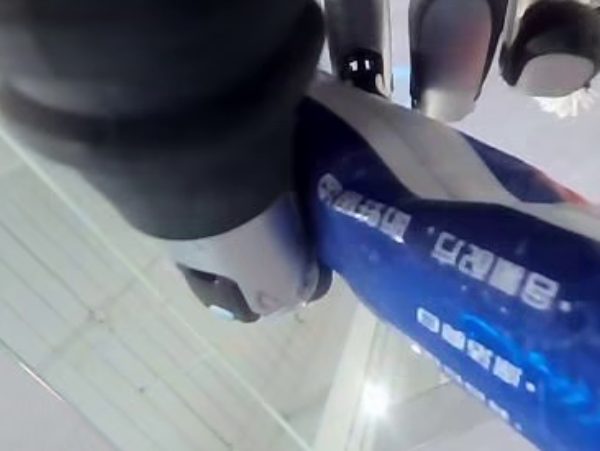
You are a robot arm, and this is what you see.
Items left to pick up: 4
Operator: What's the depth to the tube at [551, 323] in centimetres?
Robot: Around 6.1 cm
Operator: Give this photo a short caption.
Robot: Robot hand gripping a blue package
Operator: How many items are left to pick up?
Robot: There are 4 items left to pick up.
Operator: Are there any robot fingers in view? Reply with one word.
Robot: Yes
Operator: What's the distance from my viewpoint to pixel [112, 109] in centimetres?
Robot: Around 6.6 cm
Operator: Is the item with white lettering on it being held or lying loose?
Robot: It is being held by the gripper.
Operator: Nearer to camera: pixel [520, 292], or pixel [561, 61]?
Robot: Pixel [520, 292]
